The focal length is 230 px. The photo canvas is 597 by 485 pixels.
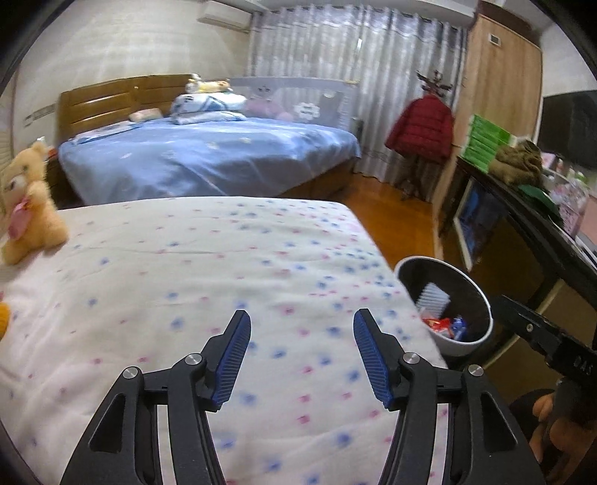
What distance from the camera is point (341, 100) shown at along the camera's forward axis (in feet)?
5.080

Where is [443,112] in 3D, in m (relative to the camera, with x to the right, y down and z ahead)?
(1.189, -1.247, 1.462)

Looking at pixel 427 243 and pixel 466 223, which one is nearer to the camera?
pixel 466 223

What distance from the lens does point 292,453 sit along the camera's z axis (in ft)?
0.422

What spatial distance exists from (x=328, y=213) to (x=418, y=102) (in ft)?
6.539

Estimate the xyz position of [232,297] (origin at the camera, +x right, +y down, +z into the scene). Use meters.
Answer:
(-0.074, 0.040, 0.238)

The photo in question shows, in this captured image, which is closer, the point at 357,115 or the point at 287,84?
the point at 287,84

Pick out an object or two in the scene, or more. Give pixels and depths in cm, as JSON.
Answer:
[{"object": "white flowered quilt", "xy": [224, 261], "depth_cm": 27.9}]

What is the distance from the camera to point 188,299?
22.4 cm

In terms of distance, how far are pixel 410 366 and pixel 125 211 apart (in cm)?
46.7

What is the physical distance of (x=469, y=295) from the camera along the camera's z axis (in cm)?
36.5

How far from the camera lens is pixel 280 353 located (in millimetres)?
200

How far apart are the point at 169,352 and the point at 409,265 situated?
0.402m

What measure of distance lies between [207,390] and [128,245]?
304 mm

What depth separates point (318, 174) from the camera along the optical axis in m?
1.202

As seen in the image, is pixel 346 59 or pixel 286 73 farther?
pixel 286 73

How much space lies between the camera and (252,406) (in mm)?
155

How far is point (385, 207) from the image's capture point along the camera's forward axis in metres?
1.765
